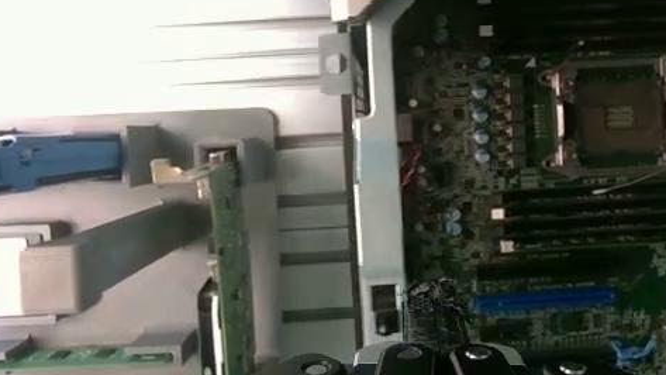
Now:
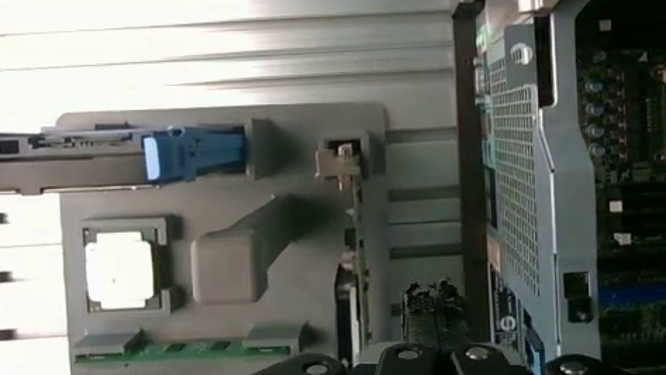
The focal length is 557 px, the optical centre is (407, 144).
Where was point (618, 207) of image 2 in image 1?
[500, 215]
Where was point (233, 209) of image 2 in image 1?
[121, 215]
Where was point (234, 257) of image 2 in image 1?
[58, 267]
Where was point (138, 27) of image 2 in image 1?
[28, 33]
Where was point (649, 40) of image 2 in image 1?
[536, 45]
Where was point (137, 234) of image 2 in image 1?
[22, 240]
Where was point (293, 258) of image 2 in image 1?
[180, 263]
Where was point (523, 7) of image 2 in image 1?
[335, 16]
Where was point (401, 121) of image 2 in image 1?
[296, 127]
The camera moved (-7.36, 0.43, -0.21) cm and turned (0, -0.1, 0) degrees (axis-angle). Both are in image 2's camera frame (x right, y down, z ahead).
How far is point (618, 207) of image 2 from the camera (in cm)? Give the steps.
Match in image 1: (500, 215)
Lens distortion: small
Without the rotation = (500, 215) rotated by (0, 0.1, 0) degrees = (501, 215)
Disparity in x = 501 - 618 = -117 px
Pixels from centre = 501 - 407 = 94 px
Depth = (focal length * move right - pixels from centre * move ahead) / disparity = (557 * (-7.36) - 94 * (-0.21)) / (-117) = (-4099.52 - (-19.74)) / (-117) = -4079.78 / (-117) = 34.9 cm
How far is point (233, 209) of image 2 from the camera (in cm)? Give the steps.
Match in image 1: (121, 215)
Lens distortion: small
Without the rotation = (121, 215) rotated by (0, 0.1, 0) degrees = (122, 215)
Disparity in x = 122 - 233 = -111 px
Pixels from centre = 122 - 407 = -285 px
Depth = (focal length * move right - pixels from centre * move ahead) / disparity = (557 * (-7.36) - (-285) * (-0.21)) / (-111) = (-4099.52 - 59.85) / (-111) = -4159.37 / (-111) = 37.5 cm
